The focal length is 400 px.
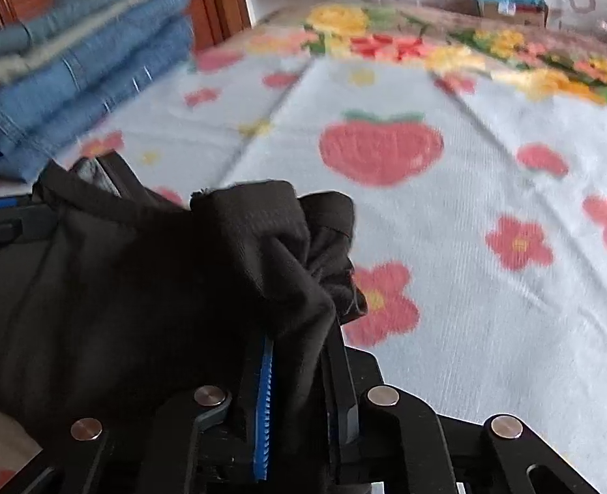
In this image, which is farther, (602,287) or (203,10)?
(203,10)

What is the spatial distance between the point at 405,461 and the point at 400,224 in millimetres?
201

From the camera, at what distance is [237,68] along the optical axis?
1.483 ft

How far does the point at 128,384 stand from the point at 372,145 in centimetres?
24.5

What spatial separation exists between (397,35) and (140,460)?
4.218 ft

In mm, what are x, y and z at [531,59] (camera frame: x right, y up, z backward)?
(679, 540, -976)

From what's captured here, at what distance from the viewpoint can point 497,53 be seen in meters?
1.00

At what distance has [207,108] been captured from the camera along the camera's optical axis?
0.40m

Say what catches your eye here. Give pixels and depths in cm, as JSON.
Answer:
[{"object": "pants", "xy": [141, 294], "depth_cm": 17.0}]

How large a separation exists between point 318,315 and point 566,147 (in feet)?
0.92

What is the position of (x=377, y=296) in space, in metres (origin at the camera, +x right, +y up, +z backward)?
(0.040, -0.027, -0.220)

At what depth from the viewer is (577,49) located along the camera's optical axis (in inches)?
40.04

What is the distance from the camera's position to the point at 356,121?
33.7 centimetres

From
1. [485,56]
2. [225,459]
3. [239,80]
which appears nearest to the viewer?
[225,459]

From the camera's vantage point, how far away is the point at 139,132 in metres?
0.38

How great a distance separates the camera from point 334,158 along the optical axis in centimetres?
30.6

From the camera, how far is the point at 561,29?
1.52m

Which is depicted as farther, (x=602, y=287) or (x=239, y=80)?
(x=239, y=80)
